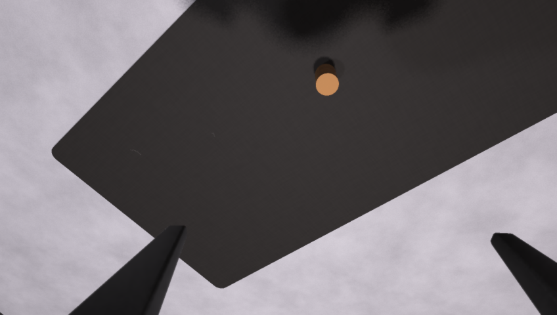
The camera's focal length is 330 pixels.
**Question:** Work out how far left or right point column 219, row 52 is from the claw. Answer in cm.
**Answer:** To line the gripper up with point column 219, row 52, it needs to move 7.3 cm left.

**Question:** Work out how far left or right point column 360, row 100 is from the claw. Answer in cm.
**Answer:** To line the gripper up with point column 360, row 100, it needs to move 4.6 cm right.

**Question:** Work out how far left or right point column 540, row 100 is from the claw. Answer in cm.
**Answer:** To line the gripper up with point column 540, row 100, it needs to move 19.2 cm right.

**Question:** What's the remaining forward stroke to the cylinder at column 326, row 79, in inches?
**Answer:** Only counting the approach direction, the cylinder at column 326, row 79 is forward of the fingertip plane by 6.3 in.

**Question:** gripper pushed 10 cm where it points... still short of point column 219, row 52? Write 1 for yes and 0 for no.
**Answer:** 1

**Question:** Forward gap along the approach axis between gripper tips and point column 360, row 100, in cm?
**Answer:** The along-axis distance from the fingertips to point column 360, row 100 works out to 18.8 cm.

